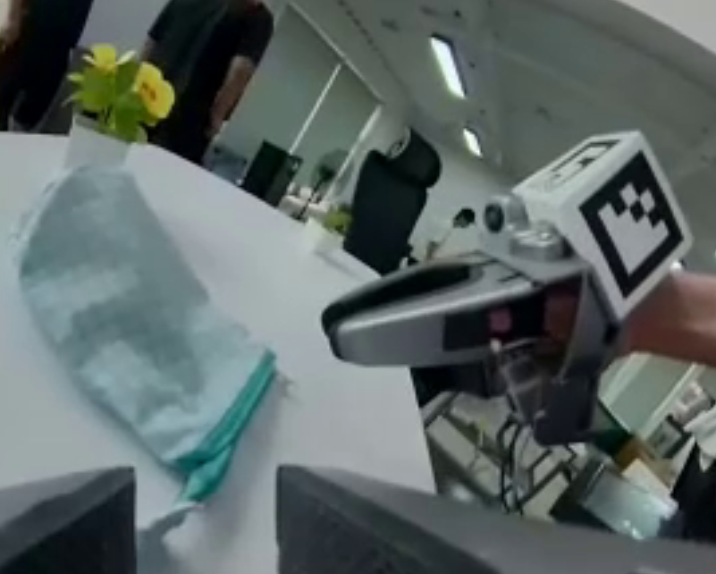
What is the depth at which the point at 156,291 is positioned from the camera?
20.5 centimetres

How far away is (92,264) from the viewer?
0.574 feet

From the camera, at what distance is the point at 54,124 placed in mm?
2053

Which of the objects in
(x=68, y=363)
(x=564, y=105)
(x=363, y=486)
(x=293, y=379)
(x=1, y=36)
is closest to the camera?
(x=363, y=486)

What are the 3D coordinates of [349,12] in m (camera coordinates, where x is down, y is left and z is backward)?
(-3.064, -0.100, -4.147)

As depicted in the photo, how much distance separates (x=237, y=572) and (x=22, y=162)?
1.463 ft

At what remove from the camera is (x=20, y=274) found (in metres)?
0.155

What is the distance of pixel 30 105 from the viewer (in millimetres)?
1498

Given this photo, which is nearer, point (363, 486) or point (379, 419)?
point (363, 486)

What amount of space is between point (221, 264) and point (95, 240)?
0.236m

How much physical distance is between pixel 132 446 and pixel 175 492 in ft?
0.098

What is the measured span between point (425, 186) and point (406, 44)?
352.0 cm

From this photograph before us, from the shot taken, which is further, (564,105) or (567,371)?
(564,105)

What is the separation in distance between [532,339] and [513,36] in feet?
12.383

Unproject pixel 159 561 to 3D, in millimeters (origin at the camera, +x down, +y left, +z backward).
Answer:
(109, 68, -126)

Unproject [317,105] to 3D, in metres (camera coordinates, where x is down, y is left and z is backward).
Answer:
(-2.253, 0.402, -4.849)

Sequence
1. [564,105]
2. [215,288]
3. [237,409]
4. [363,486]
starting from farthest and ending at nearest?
[564,105], [215,288], [237,409], [363,486]

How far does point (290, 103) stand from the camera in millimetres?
4501

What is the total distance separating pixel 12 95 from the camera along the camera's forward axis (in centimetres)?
136.2

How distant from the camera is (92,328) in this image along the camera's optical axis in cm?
16.3

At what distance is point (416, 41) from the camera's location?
4.090 meters

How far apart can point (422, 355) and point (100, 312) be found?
0.165m

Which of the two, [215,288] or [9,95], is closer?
[215,288]
